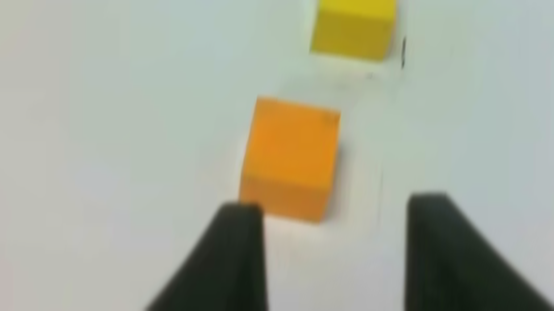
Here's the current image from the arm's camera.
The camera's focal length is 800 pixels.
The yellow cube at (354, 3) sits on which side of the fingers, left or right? right
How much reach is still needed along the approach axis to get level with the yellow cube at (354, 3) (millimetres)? 286
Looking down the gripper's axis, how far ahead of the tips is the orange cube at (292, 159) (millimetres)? 206
